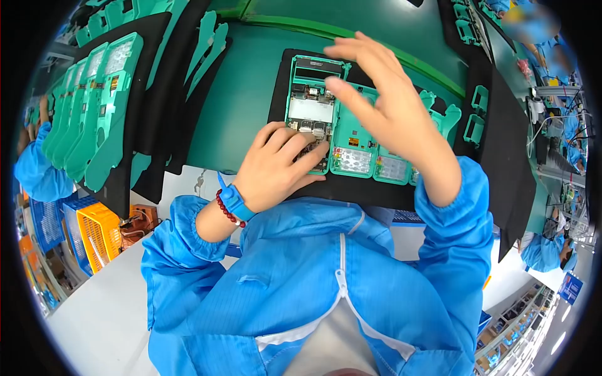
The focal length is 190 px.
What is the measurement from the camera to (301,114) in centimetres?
27.7

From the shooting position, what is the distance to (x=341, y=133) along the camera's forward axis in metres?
0.296

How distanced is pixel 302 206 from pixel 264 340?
0.873ft

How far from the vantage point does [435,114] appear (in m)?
0.300

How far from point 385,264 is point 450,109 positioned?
1.011ft

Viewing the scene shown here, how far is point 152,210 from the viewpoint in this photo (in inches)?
35.81

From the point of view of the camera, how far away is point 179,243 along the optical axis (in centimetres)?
22.8

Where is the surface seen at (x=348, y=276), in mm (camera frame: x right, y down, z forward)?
(48, 105, 210)

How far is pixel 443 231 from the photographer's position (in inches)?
8.11

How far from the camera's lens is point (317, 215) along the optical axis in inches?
14.44

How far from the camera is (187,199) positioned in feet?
0.886

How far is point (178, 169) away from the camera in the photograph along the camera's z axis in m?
0.276

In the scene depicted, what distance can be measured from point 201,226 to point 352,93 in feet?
0.868

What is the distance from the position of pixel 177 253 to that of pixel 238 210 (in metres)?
0.124

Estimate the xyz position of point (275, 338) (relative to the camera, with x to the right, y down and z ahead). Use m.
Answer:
(-0.032, 0.145, 0.142)

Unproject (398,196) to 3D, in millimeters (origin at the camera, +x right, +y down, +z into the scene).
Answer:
(167, 13, 332)
